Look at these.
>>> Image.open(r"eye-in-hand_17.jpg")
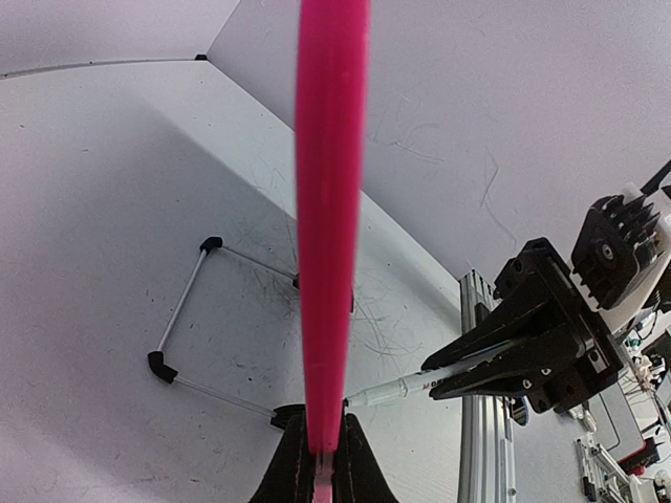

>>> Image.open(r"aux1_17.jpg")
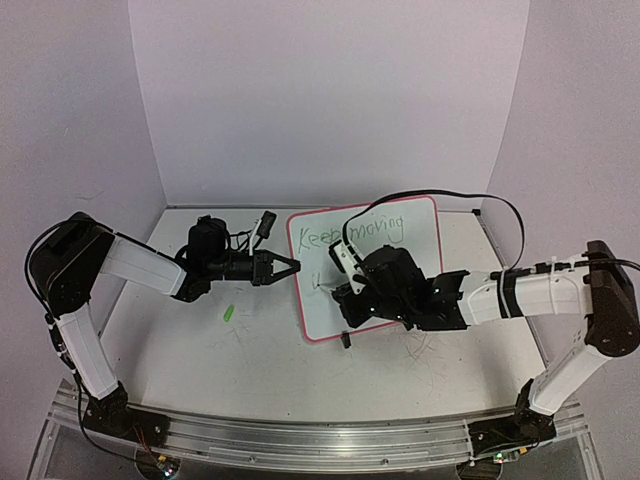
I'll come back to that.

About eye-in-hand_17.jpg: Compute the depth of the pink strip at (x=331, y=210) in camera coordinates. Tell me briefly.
0.036 metres.
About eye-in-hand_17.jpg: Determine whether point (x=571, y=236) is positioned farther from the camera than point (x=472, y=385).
Yes
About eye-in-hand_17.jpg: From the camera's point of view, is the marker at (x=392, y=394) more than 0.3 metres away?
No
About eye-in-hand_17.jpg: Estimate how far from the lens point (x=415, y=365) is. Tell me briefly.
It's about 0.420 metres away.
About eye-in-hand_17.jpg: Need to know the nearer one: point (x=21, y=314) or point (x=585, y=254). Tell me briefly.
Point (x=585, y=254) is closest.
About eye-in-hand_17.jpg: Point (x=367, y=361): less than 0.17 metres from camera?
No
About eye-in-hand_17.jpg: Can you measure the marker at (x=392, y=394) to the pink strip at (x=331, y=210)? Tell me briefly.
approx 0.141 metres
